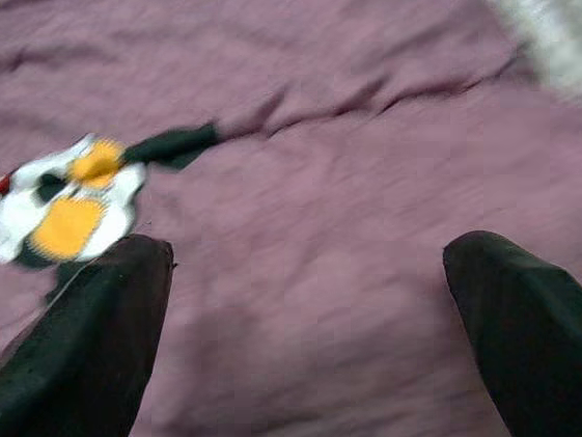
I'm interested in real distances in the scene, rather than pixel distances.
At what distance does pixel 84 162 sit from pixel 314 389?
0.537ft

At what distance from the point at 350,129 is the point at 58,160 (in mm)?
156

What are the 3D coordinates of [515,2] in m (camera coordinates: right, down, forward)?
(0.146, -0.141, 0.277)

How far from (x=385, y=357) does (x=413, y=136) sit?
93mm

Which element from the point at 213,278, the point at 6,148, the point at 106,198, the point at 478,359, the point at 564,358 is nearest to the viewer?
the point at 564,358

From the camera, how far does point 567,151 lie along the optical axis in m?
0.17

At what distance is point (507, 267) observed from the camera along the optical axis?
0.255 ft

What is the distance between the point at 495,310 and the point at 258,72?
0.19 meters

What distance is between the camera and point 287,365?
140mm

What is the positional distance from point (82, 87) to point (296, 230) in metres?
0.19

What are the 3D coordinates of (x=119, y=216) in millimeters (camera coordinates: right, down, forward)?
(-80, -1, 195)

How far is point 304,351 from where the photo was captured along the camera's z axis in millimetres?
139

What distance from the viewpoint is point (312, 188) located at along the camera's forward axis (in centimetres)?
17.3

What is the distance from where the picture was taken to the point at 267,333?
144mm

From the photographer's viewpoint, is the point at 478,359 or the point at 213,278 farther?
the point at 213,278

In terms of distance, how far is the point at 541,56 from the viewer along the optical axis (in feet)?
0.80

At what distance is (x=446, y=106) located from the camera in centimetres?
18.7

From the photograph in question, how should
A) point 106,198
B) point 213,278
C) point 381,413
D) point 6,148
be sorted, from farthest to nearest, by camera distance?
point 6,148, point 106,198, point 213,278, point 381,413

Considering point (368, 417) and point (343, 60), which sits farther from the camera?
point (343, 60)

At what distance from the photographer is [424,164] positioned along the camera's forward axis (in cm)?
17.3

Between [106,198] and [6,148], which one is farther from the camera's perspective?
[6,148]

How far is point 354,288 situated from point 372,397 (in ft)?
0.11

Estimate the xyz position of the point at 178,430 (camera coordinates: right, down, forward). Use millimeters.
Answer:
(-38, 71, 141)
